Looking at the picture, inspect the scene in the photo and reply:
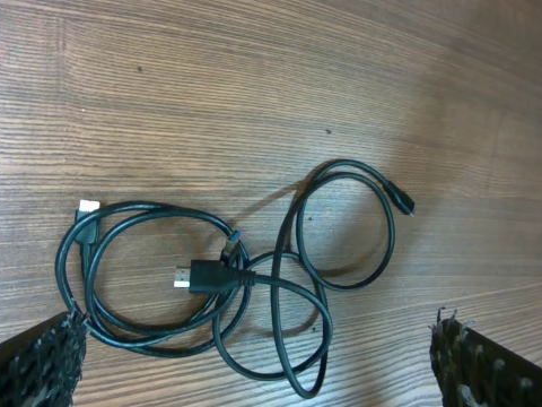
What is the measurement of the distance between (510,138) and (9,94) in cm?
50.0

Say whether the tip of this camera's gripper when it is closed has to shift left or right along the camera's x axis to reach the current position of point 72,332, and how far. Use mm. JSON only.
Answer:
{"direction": "left", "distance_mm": 46}

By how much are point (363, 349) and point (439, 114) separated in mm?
251

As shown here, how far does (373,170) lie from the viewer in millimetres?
340

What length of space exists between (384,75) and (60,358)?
13.13 inches

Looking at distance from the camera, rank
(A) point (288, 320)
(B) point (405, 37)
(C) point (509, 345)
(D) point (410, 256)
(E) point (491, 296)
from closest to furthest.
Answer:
(A) point (288, 320) < (B) point (405, 37) < (D) point (410, 256) < (E) point (491, 296) < (C) point (509, 345)

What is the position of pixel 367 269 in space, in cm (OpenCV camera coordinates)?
(9.3, 6.4, 35.5)

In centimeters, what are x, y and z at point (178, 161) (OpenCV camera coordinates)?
(-6.4, -3.0, 25.5)

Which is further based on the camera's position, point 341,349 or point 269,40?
point 341,349

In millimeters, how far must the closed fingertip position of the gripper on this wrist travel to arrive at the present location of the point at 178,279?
172

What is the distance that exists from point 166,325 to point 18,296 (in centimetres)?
9.6

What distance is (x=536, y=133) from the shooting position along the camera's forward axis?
47.1cm

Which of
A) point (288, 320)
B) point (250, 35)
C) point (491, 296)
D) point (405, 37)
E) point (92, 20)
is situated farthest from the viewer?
point (491, 296)

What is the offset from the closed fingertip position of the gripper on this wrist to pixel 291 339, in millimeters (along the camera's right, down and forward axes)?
(21, 86, 226)

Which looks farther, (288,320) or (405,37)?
(405,37)

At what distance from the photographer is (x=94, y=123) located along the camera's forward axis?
22.7 centimetres

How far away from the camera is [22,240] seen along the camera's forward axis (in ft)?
0.707

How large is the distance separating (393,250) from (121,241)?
0.258m

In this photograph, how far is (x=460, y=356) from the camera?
0.084 m

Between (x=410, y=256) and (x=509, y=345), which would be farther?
(x=509, y=345)

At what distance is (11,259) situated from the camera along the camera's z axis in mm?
214

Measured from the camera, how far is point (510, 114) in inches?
17.24

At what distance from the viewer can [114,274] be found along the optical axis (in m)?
0.243

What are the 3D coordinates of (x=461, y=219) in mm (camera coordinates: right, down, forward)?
(215, 18, 416)

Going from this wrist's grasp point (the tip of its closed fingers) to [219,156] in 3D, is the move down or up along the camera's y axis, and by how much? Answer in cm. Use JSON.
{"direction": "up", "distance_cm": 6.9}

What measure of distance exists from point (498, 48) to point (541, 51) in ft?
0.290

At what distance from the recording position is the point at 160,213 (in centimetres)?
24.6
